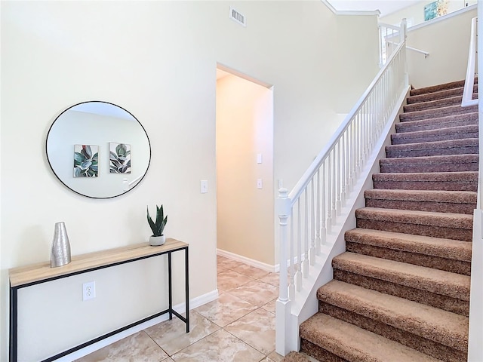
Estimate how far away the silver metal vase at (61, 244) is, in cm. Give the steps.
Opposite edges: (60, 221), (60, 266)
Actual size ≈ 26.8 cm
Size in pixels = 266 - 221 = 45 px
Focal length ≈ 260 px
Depth = focal length * actual size / size in pixels = 260 * 26.8 / 45 = 154.8 cm
